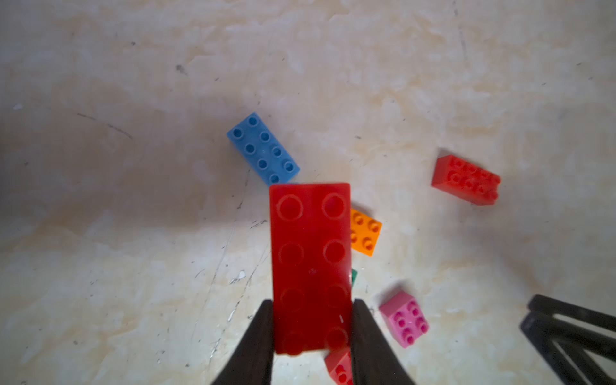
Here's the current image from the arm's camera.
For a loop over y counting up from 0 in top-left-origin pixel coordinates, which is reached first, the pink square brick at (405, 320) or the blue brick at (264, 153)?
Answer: the blue brick
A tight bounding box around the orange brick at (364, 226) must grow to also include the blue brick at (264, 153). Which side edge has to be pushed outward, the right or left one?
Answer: left
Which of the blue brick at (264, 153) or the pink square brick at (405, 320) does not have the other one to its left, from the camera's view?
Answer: the blue brick
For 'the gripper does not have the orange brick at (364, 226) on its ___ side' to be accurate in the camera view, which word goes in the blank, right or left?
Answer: left
